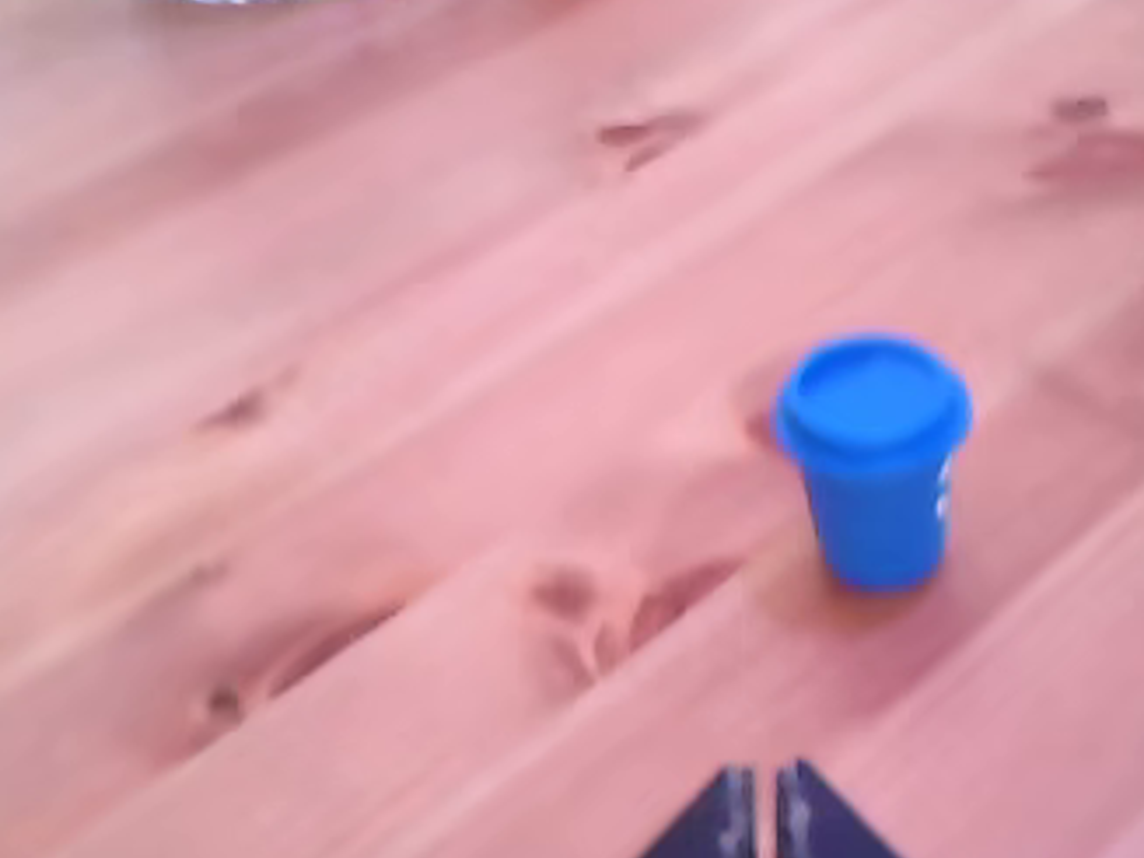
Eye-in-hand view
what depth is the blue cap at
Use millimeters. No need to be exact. about 288 mm
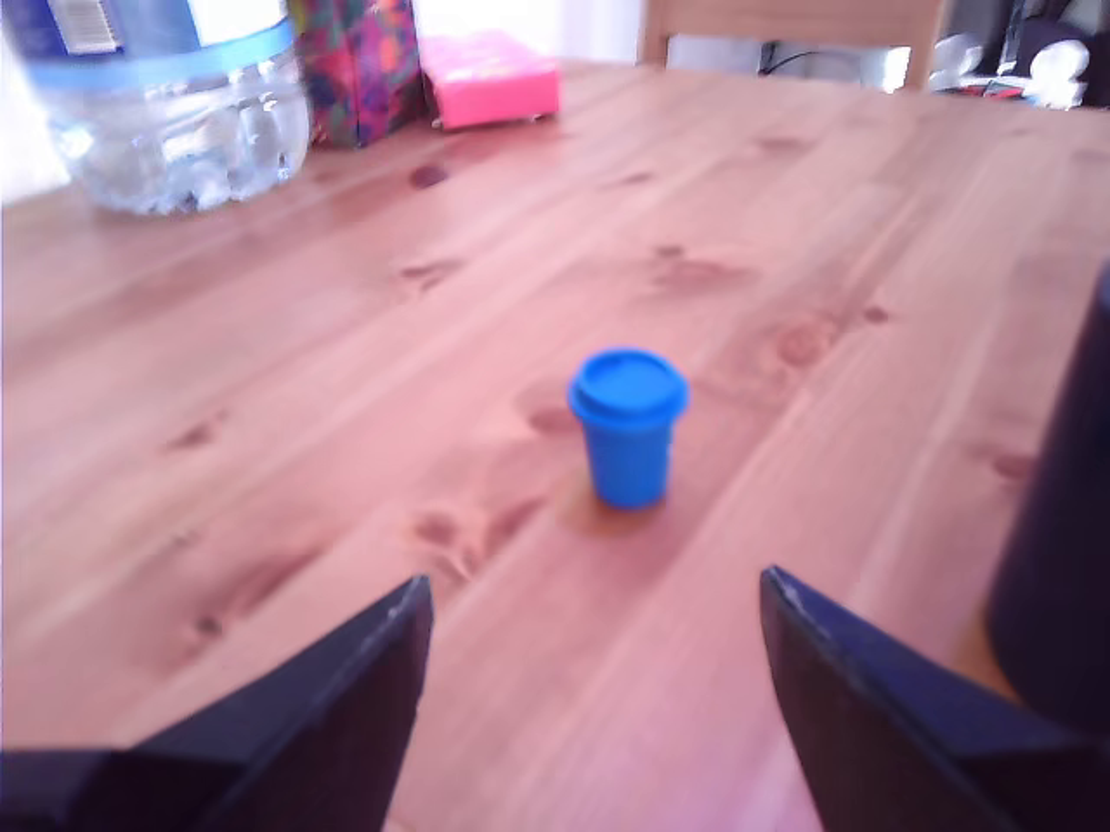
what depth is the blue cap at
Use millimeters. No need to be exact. about 233 mm
